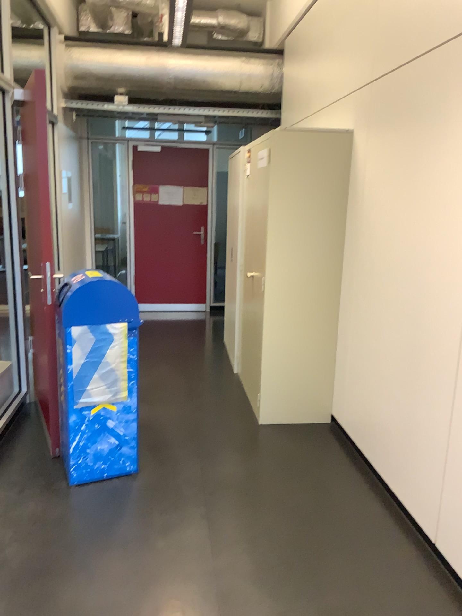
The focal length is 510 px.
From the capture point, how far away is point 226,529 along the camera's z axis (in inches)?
91.3

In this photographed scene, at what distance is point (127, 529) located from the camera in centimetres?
229

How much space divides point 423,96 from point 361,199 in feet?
2.70

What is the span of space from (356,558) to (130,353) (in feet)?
4.62

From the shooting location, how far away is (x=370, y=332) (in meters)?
2.88

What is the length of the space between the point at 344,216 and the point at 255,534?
6.38ft

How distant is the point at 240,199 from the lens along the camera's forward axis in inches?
171

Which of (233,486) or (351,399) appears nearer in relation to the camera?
(233,486)

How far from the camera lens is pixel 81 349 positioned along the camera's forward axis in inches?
101

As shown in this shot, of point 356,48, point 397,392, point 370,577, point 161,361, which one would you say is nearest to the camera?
point 370,577

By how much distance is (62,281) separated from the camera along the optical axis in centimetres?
278

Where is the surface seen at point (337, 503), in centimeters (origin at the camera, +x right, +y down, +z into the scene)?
(53, 100, 255)

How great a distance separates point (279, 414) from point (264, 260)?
3.44 ft

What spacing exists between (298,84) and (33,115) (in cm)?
254

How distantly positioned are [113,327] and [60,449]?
90 centimetres

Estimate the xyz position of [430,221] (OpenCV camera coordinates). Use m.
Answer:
(0.86, -0.34, 2.18)

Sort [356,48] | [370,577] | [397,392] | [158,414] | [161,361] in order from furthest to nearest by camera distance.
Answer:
[161,361], [158,414], [356,48], [397,392], [370,577]

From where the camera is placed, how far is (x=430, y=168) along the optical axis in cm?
219

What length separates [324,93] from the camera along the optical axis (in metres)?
3.67

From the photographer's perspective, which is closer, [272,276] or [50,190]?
[50,190]

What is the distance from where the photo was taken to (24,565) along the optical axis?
2.06 meters

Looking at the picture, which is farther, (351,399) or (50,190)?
(351,399)

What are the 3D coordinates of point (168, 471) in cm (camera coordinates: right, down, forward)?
(-34, 93, 279)
